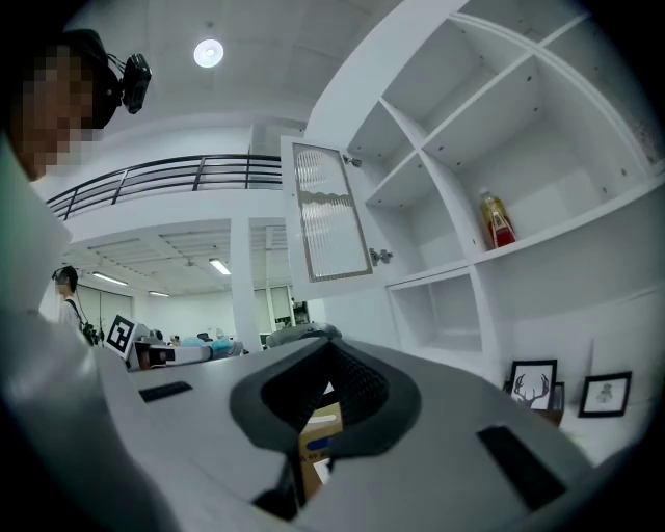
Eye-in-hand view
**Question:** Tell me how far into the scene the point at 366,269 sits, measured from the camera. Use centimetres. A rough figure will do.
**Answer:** 49 centimetres

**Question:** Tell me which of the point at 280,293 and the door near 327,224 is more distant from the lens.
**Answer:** The point at 280,293

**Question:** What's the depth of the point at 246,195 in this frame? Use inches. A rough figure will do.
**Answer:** 71 inches

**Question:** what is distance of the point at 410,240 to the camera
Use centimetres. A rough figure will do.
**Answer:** 63 centimetres

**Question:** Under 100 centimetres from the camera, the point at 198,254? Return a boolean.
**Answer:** False

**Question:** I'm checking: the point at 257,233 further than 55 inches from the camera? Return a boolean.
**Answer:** True

